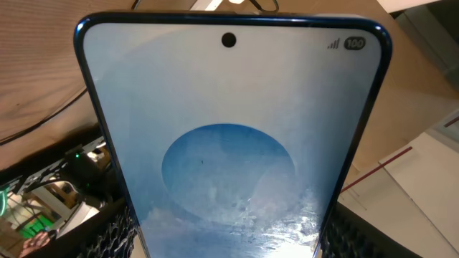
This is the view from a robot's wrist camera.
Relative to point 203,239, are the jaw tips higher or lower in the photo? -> higher
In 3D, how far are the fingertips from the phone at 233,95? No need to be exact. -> 5 centimetres
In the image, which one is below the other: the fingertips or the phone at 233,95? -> the fingertips
